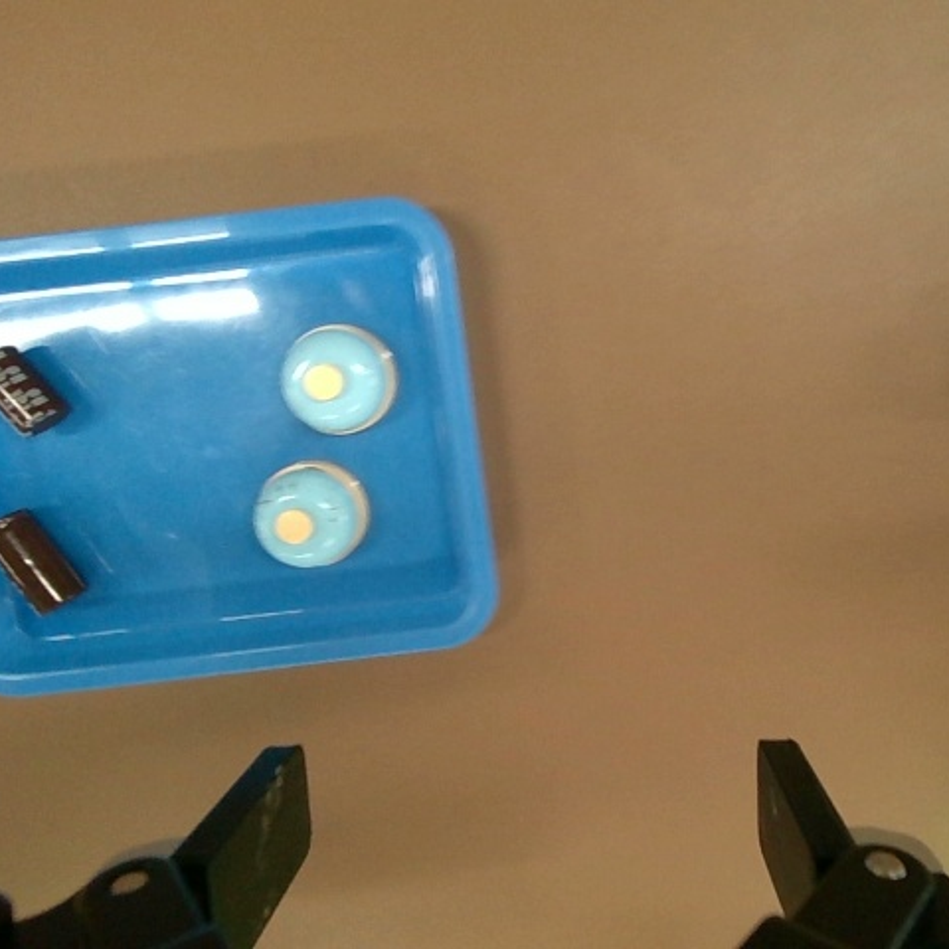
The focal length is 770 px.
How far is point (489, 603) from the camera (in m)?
0.46
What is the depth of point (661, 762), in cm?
51.5
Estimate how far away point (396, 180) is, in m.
0.44
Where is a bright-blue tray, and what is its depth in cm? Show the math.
Location: (159, 327)
Endpoints: (179, 222), (229, 670)
Span in the image = sqrt((229 - 179)**2 + (670 - 222)**2) = 451 px
Real span ~ 26.1 cm
Distance = focal length * real span / span in the image = 770 * 26.1 / 451 = 44.6 cm
